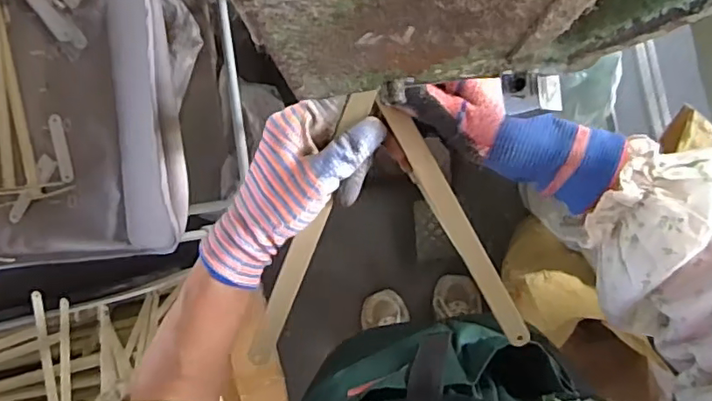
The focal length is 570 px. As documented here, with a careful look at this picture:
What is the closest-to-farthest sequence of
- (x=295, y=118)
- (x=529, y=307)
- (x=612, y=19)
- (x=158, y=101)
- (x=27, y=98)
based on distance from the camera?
(x=612, y=19)
(x=295, y=118)
(x=158, y=101)
(x=27, y=98)
(x=529, y=307)

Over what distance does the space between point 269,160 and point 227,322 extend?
12.1 cm

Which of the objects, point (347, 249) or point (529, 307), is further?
point (347, 249)

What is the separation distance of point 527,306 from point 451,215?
0.829 meters

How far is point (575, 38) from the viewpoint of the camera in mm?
223

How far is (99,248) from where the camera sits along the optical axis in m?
0.734

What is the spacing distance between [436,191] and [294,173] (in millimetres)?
104

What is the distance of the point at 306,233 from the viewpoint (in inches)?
15.76

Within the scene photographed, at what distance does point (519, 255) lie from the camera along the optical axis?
53.78 inches

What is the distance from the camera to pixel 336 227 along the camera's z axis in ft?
4.879

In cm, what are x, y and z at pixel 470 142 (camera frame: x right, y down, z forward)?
(7.1, -3.6, 35.4)

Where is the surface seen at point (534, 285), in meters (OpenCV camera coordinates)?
(0.371, 0.178, 1.179)

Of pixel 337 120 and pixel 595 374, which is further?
pixel 595 374

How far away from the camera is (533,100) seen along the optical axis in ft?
0.853

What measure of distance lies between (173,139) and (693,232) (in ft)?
1.557

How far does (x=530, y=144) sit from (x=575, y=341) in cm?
99.9

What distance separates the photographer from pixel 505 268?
54.40 inches

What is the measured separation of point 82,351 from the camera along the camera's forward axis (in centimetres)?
86.5

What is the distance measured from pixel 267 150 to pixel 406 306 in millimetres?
1196

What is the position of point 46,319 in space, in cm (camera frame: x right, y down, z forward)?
(-43.2, 16.6, 79.1)

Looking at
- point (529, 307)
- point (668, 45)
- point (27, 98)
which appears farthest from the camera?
point (668, 45)

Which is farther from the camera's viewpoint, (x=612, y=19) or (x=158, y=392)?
(x=158, y=392)

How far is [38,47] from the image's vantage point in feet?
2.507
